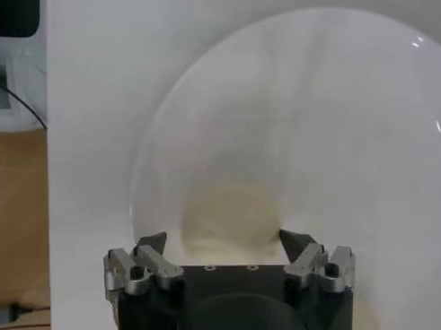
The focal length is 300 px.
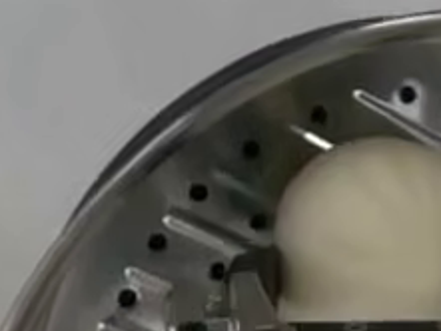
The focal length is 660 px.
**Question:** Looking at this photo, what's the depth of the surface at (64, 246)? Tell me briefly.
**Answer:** 18.2 centimetres.

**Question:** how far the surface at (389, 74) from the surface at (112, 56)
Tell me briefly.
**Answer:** They're about 19.2 centimetres apart.

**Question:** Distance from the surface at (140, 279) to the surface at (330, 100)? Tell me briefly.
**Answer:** 9.6 centimetres

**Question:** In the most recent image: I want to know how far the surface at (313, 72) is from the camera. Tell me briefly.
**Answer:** I'd estimate 24.1 centimetres.

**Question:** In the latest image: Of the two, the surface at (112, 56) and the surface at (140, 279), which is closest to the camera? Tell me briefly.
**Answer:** The nearer one is the surface at (140, 279).

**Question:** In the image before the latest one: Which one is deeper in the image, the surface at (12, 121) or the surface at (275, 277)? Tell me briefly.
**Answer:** The surface at (12, 121) is farther.

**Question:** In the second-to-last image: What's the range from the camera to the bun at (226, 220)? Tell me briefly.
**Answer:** Looks like 24.4 centimetres.

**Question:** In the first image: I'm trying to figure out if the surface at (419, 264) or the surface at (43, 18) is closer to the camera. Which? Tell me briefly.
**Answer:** I'd say the surface at (419, 264).

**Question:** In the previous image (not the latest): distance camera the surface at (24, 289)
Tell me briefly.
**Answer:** Roughly 95.2 centimetres from the viewpoint.

